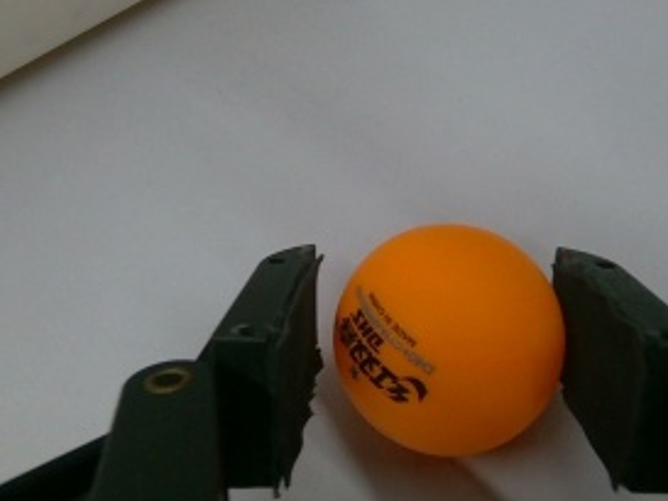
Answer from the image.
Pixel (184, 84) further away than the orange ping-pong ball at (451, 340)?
Yep.
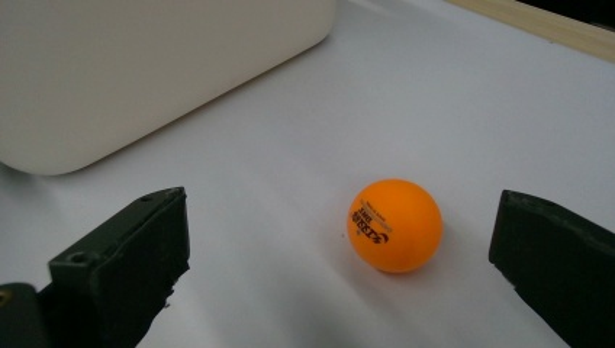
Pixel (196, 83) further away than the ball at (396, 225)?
Yep.
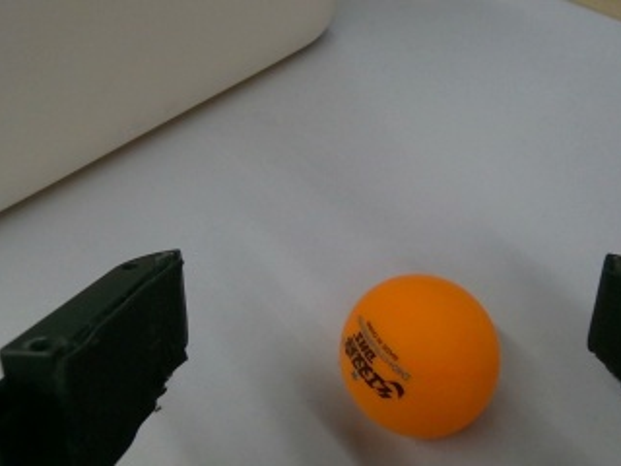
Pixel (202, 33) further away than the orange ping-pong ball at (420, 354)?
Yep.
